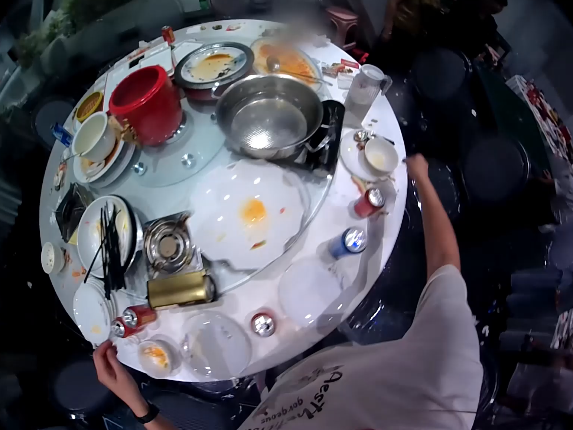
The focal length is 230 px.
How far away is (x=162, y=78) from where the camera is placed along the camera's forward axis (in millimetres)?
514

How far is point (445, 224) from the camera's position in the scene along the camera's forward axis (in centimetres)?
36.4

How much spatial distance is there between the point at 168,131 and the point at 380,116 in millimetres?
824

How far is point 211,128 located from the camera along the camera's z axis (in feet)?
2.435

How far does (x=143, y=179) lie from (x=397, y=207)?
2.918 feet

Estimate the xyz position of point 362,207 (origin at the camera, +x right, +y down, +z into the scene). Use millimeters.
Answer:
(236, -25, 684)

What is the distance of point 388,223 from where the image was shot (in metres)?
0.683

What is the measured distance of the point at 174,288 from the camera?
507mm

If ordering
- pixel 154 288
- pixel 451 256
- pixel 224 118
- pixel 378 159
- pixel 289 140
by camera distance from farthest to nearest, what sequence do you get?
1. pixel 378 159
2. pixel 289 140
3. pixel 224 118
4. pixel 154 288
5. pixel 451 256

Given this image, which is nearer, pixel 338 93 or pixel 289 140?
pixel 289 140

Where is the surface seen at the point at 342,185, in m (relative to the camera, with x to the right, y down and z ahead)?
(0.179, -0.095, 0.713)

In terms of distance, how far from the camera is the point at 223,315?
0.591 metres

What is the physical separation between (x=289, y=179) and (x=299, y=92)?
0.859ft

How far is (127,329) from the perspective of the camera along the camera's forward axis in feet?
1.522

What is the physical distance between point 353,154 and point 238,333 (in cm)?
67.2

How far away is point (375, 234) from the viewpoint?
0.673 meters

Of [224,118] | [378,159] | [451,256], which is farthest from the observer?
[378,159]

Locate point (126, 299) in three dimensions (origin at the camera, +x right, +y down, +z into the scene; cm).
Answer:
(-54.5, 28.4, 59.4)

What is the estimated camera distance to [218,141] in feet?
2.401

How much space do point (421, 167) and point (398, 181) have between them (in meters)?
0.239

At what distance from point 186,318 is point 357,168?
716mm

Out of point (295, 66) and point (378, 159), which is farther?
point (295, 66)

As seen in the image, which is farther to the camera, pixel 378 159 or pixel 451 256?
pixel 378 159
